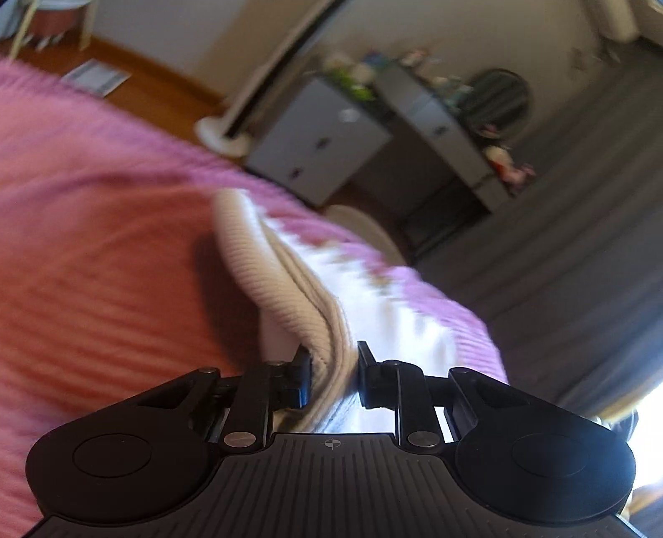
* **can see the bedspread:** 1.
